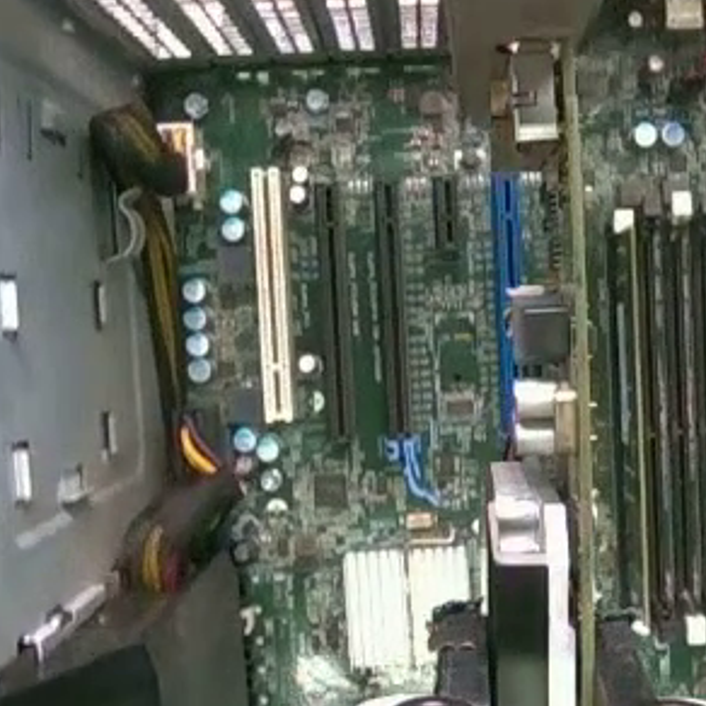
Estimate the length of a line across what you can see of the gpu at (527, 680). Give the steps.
Actual size ~ 1.2 cm
Edges: (492, 682), (574, 678)
Size in the image = sqrt((574 - 492)**2 + (682 - 678)**2) = 82 px
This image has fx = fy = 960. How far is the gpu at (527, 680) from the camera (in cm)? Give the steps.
Depth = focal length * actual size / size in the image = 960 * 1.2 / 82 = 14.0 cm
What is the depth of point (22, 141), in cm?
22.9
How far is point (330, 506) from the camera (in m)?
0.339
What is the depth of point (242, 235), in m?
0.326
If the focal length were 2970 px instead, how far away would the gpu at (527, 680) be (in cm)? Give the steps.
Depth = focal length * actual size / size in the image = 2970 * 1.2 / 82 = 43.5 cm
